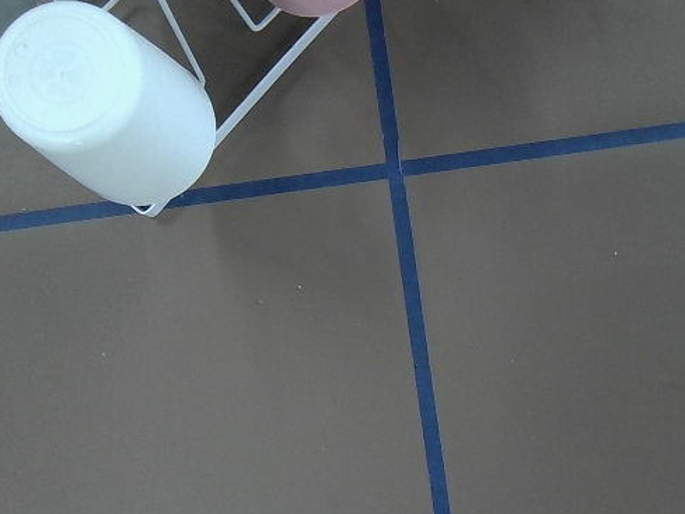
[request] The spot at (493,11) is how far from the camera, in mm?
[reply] The spot at (493,11) has a depth from the camera of 405 mm.
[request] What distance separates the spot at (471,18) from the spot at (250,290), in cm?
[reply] The actual distance between the spot at (471,18) and the spot at (250,290) is close to 21.5 cm.
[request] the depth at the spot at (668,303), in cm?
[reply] The z-distance from the camera to the spot at (668,303) is 38.7 cm.
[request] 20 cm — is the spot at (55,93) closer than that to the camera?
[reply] No
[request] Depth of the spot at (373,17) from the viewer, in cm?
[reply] From the viewpoint of this photo, the spot at (373,17) is 40.9 cm away.
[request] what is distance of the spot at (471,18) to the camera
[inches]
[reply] The depth of the spot at (471,18) is 16.0 in.
